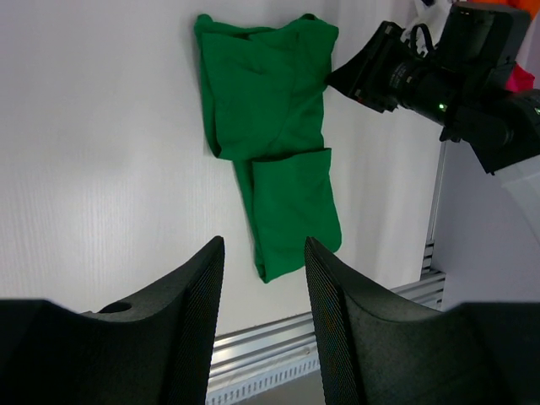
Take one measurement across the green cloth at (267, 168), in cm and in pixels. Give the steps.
Physical size ≈ 36.3 cm
Endpoints: (266, 28), (269, 280)
Size in pixels = √((269 - 266)² + (280 - 28)²) = 252 px
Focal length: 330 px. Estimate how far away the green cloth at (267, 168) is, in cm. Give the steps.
Distance = focal length × physical size / size in pixels = 330 × 36.3 / 252 = 47.5 cm
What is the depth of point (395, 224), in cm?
69.3
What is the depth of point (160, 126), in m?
0.410
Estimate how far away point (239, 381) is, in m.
0.554
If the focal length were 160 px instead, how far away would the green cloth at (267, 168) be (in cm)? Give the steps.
Distance = focal length × physical size / size in pixels = 160 × 36.3 / 252 = 23.0 cm
